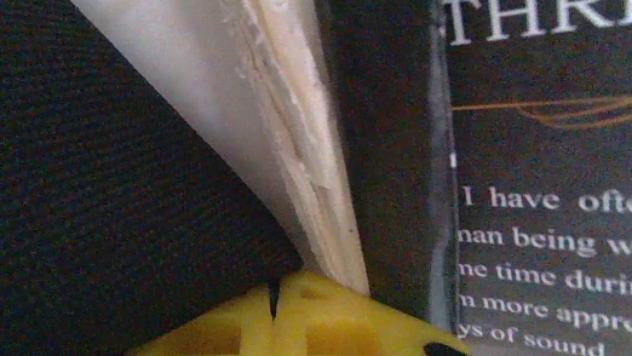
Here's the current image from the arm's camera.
The Euclidean distance from the gripper fingertips to the black bag fabric at (38, 187) is 2 inches.
